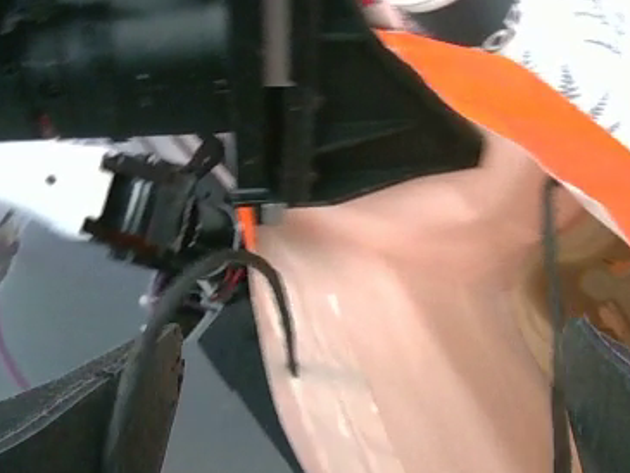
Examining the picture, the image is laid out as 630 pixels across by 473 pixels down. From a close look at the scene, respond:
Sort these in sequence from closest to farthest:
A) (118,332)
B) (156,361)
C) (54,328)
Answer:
(156,361) → (118,332) → (54,328)

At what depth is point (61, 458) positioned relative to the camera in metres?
0.095

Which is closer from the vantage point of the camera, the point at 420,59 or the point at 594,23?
the point at 420,59

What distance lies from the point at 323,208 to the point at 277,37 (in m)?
0.085

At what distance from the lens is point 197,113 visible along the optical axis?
217 millimetres

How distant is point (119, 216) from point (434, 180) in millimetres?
288

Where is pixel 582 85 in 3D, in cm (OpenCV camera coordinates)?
(18.8, -10.6, 46.2)

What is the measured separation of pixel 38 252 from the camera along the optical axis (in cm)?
78.7

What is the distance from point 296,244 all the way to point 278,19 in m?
0.096

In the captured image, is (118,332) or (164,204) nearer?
(164,204)

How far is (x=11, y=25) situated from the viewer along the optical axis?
0.195 m

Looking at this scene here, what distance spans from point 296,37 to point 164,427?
116mm

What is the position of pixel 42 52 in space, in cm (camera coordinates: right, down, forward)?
(-7.6, -5.1, 19.8)

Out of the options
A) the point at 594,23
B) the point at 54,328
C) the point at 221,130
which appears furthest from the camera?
the point at 54,328

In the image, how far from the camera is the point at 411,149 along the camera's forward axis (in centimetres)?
25.7

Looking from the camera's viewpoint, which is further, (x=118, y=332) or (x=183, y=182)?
(x=118, y=332)

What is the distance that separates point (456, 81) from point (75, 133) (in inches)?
5.10

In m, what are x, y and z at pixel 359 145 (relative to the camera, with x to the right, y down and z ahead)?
(0.017, -0.033, 0.249)

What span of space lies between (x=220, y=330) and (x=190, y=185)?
14.2cm

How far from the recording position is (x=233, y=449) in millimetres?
554

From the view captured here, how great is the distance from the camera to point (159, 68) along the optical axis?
0.204 metres

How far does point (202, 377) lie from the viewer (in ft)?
1.953

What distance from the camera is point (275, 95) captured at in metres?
0.218
